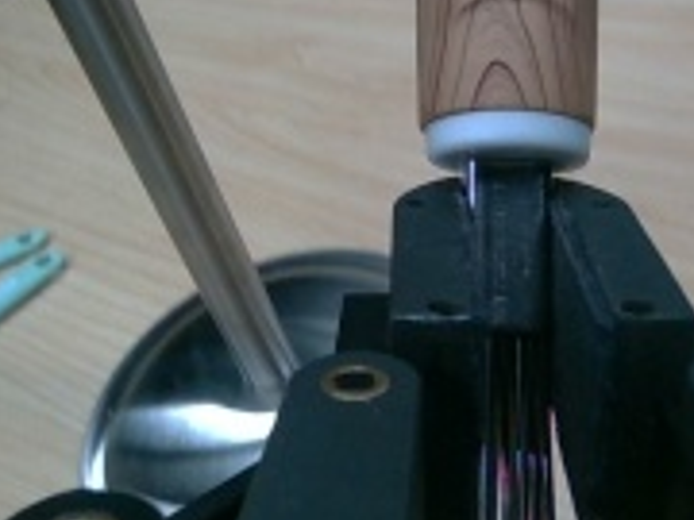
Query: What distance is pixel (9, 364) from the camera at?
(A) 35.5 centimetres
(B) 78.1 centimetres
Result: (A) 35.5 centimetres
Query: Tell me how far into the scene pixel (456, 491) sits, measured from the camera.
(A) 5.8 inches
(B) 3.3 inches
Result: (B) 3.3 inches
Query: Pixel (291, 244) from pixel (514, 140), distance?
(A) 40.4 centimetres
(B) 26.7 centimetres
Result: (B) 26.7 centimetres
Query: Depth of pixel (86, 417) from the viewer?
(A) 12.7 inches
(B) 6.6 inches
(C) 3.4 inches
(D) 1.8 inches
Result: (A) 12.7 inches
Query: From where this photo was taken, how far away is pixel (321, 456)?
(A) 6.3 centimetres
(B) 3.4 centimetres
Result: (A) 6.3 centimetres
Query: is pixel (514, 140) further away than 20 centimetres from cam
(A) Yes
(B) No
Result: (B) No
